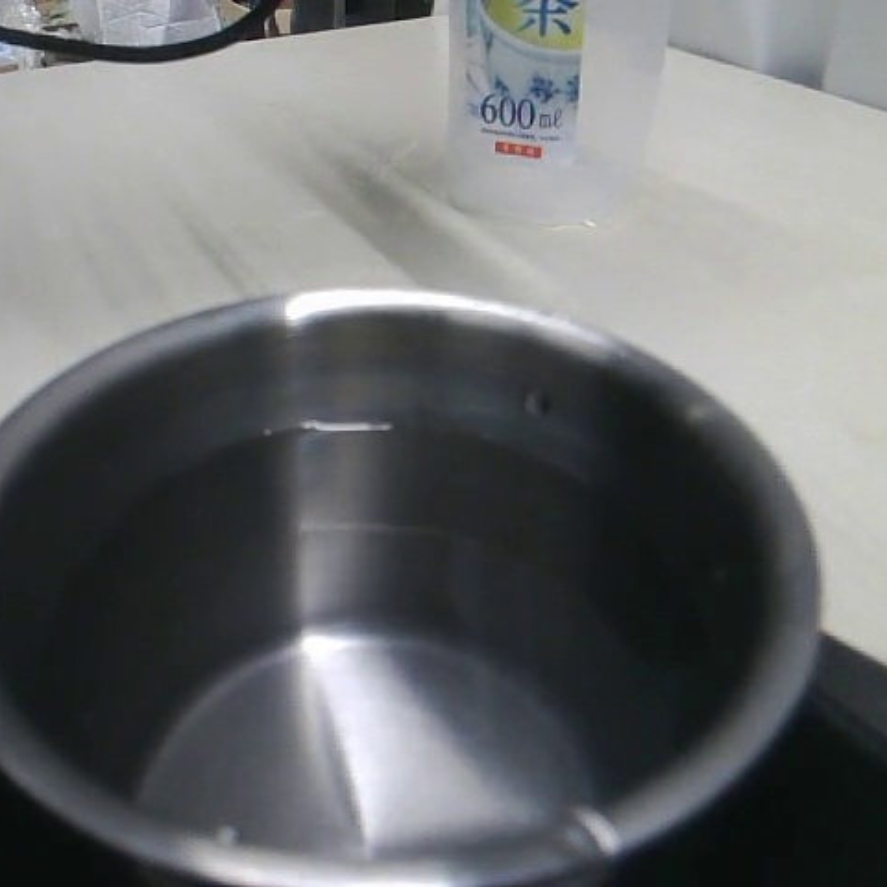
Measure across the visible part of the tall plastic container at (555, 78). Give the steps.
Actual size ~ 7.1 cm
Edges: (449, 112), (653, 112)
Size in the image = 653 - 449 = 204 px
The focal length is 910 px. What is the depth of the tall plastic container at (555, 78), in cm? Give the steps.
Distance from the camera = focal length * actual size / size in the image = 910 * 7.1 / 204 = 31.7 cm
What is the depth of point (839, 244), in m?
0.317
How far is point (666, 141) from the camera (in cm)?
40.7
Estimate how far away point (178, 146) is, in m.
0.418
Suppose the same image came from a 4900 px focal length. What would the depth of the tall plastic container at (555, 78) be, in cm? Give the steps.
Distance from the camera = focal length * actual size / size in the image = 4900 * 7.1 / 204 = 170.5 cm
